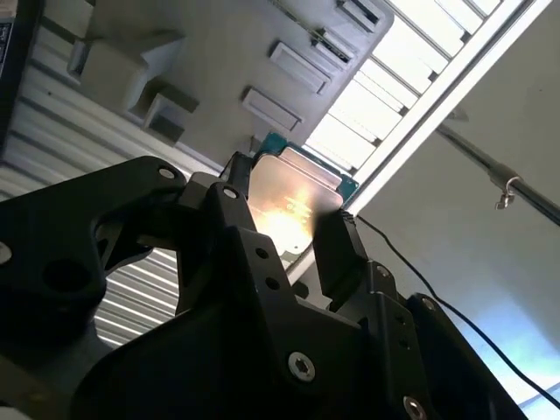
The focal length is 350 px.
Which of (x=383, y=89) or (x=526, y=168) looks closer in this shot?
(x=383, y=89)

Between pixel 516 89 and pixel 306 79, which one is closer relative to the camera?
pixel 306 79

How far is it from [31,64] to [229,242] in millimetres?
345

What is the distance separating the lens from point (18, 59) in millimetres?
296

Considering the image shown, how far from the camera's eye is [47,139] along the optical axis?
353 mm

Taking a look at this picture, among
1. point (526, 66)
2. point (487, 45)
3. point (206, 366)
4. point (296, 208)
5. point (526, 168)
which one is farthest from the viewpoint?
point (526, 168)

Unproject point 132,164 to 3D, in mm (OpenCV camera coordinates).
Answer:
(-43, -13, 100)

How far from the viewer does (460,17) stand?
0.30m

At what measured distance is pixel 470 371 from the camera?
89mm

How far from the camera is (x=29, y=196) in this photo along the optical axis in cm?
7.2

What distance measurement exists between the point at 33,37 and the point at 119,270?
0.28m

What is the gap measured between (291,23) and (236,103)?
0.283 feet

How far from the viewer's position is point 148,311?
1.602ft

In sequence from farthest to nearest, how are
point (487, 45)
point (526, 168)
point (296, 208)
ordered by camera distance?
point (526, 168) > point (487, 45) > point (296, 208)

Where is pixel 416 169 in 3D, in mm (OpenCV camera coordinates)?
(520, -151, 1304)

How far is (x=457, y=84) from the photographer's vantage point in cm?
33.2

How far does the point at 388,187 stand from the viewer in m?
1.35

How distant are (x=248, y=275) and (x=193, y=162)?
31.4 centimetres

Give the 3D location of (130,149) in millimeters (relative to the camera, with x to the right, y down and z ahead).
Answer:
(-156, -63, 362)

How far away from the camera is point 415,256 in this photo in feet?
5.01

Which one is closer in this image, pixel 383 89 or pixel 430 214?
pixel 383 89

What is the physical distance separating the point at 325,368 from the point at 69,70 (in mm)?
312

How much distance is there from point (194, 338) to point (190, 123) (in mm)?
303
